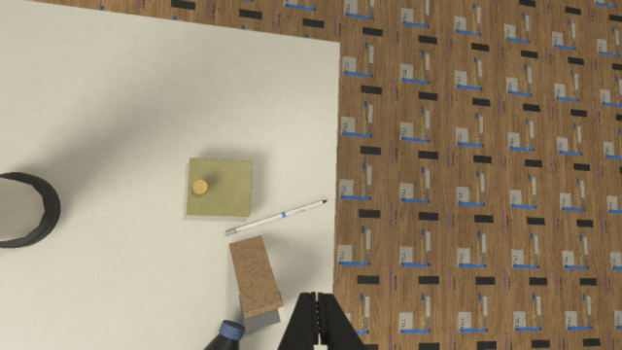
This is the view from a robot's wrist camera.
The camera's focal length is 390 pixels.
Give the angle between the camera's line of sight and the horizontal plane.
76°
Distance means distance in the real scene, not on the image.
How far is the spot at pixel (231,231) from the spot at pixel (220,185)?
6.5 cm
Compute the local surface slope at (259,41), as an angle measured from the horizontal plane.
0°
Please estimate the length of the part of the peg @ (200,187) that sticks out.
1.5 cm
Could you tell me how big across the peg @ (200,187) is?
1.8 cm
